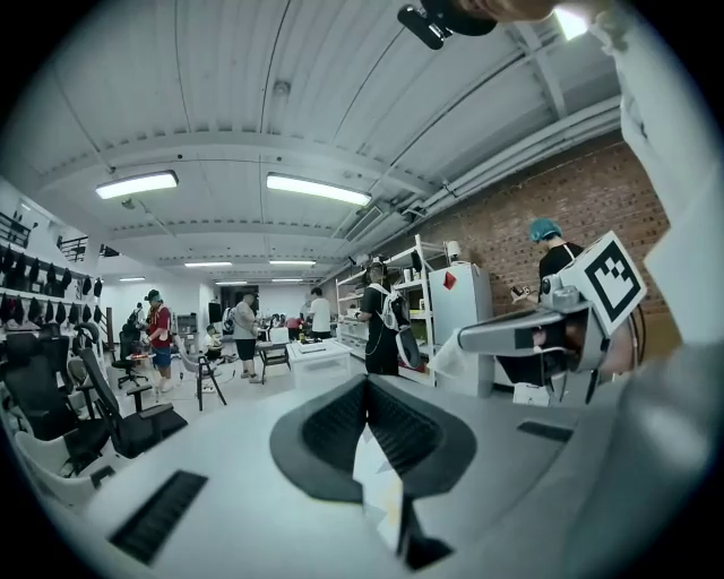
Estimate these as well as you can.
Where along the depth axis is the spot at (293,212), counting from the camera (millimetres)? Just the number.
2701
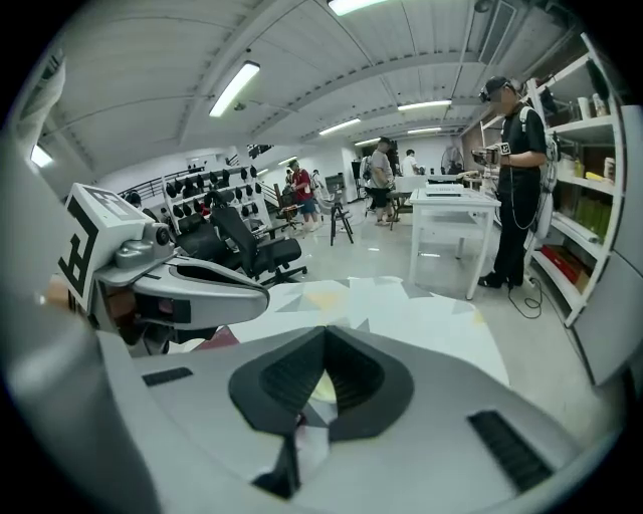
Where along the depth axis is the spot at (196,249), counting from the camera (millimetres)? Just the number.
1457
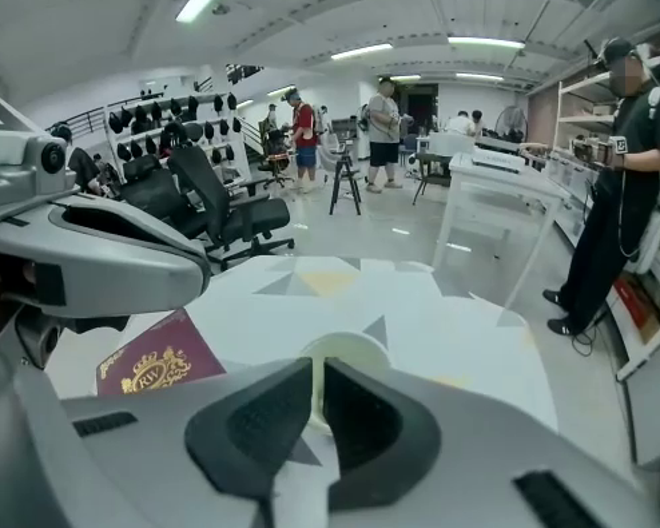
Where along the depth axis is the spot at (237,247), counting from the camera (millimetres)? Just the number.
1851
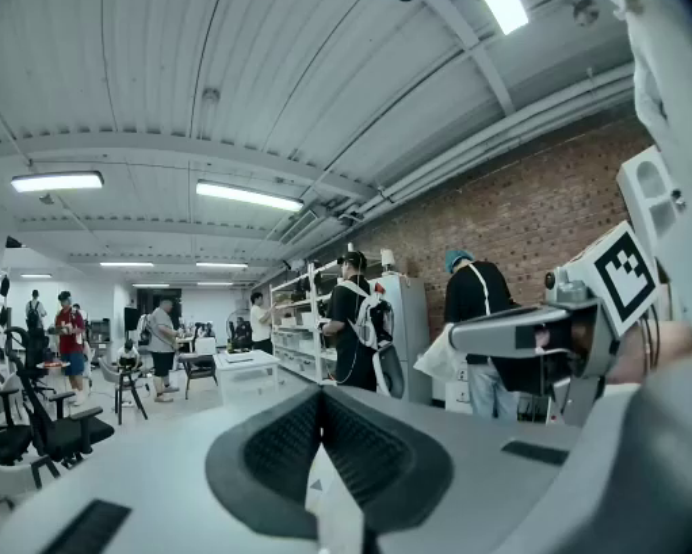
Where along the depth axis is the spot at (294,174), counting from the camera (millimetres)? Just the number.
2038
